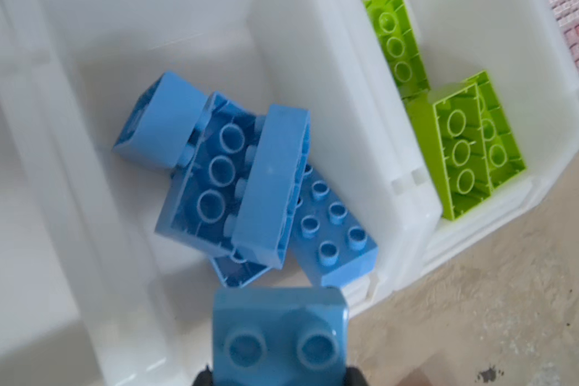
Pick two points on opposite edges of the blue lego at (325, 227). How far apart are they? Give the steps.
Actual size: about 3.2 cm
Edges: (294, 253), (348, 210)
Size in the image = sqrt((348 - 294)^2 + (253 - 210)^2) = 69 px
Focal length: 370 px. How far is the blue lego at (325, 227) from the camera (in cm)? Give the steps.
Depth = focal length * actual size / size in the image = 370 * 3.2 / 69 = 17.2 cm
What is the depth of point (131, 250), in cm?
12.7
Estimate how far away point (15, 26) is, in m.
0.124
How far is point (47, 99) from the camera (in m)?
0.124
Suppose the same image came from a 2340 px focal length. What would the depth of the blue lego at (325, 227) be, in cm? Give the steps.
Depth = focal length * actual size / size in the image = 2340 * 3.2 / 69 = 108.5 cm
